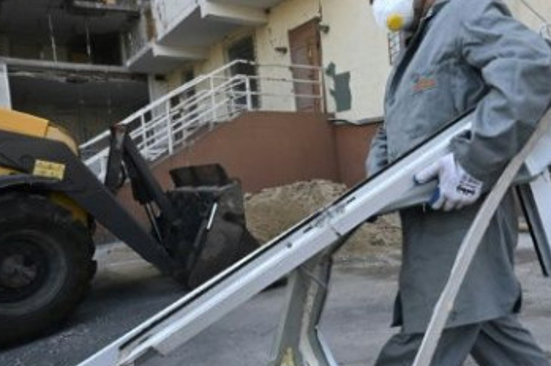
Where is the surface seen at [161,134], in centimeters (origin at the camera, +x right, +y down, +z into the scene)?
(-236, -106, 1182)

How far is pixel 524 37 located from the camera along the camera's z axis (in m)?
1.37

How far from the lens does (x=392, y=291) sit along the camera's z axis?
424 cm

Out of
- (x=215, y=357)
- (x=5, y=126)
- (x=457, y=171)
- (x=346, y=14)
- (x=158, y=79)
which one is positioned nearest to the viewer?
(x=457, y=171)

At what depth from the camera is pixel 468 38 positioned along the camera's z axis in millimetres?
1490

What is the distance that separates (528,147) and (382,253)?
4.70 metres

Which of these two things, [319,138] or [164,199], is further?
[319,138]

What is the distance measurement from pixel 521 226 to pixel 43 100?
18902 mm

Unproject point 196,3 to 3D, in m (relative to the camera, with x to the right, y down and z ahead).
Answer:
(-1.68, -4.16, 12.22)

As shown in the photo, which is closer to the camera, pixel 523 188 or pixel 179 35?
pixel 523 188

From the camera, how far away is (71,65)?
1867 centimetres

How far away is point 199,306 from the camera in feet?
4.83

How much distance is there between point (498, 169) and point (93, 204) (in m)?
3.77

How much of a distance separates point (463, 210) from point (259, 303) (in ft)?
10.3

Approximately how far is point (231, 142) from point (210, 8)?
4340 millimetres

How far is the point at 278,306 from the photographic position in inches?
166

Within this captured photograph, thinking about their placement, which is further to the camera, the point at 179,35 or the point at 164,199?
the point at 179,35

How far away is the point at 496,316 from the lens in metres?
1.48

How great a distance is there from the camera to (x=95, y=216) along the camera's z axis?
4601 mm

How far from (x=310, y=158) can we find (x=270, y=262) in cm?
836

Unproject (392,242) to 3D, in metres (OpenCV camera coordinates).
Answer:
(1.60, 0.80, 6.46)

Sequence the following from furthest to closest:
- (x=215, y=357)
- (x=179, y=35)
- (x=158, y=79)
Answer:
(x=158, y=79) → (x=179, y=35) → (x=215, y=357)

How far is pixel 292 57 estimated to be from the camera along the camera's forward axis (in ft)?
38.4
